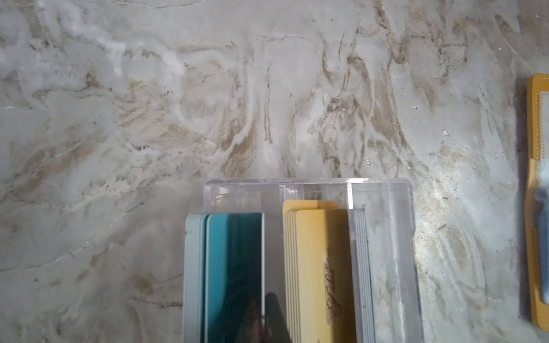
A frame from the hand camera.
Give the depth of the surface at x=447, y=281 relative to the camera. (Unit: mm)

165 mm.

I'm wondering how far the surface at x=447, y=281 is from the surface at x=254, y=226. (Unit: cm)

14.1 cm.

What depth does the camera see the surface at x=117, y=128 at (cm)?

16.8 cm.

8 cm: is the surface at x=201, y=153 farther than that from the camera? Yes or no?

Yes.

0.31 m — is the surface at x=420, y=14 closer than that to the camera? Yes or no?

Yes.

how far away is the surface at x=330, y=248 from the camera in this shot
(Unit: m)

0.125 m.

